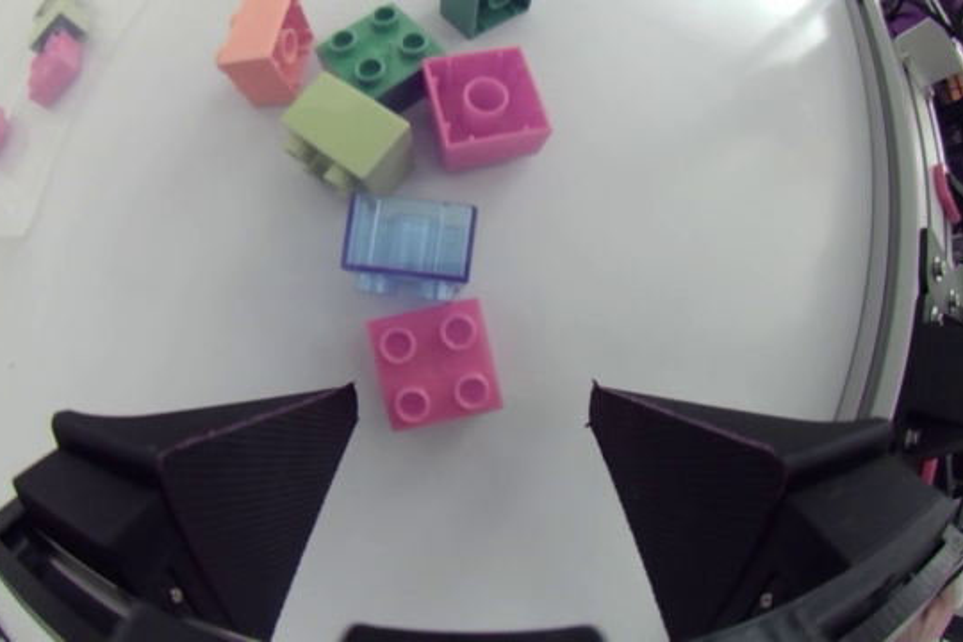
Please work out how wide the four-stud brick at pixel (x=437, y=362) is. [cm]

3.1cm.

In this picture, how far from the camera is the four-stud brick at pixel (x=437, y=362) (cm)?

10.5cm.

